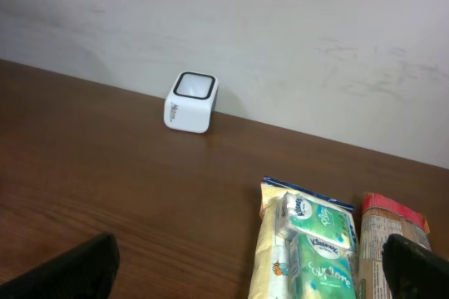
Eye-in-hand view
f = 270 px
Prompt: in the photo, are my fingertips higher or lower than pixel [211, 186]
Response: lower

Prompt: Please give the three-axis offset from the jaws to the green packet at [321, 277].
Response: right 2.4 inches, down 4.9 inches and forward 3.6 inches

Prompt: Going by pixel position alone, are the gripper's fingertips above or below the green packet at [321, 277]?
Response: above

